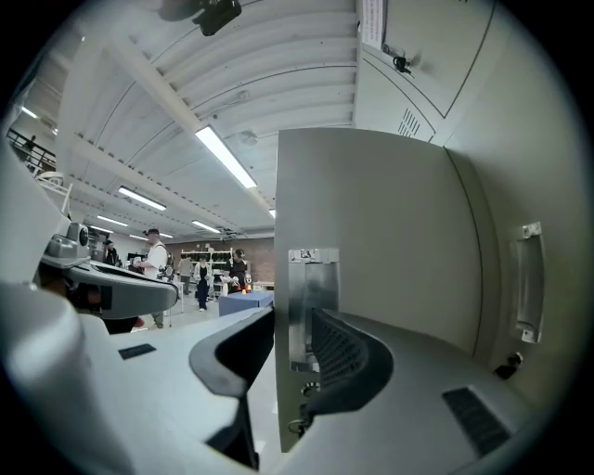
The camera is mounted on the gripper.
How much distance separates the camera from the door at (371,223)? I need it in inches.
around 4.4 inches
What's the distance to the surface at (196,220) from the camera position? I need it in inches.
around 152.4 inches
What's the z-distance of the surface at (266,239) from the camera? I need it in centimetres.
around 493.7 centimetres
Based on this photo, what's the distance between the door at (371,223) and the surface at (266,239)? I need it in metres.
around 4.934 metres
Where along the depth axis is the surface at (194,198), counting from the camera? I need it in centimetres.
around 282.2 centimetres
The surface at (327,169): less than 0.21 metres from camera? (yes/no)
yes
